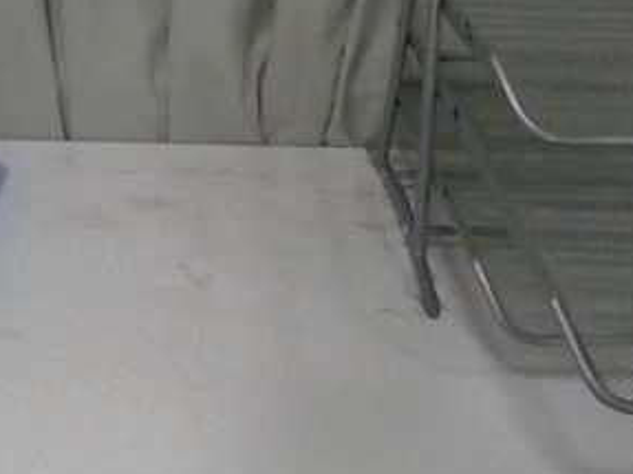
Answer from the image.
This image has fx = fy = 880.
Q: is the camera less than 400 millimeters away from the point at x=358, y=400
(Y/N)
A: N
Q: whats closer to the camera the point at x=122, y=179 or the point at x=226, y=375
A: point at x=226, y=375
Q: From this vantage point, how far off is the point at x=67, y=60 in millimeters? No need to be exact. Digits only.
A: 752
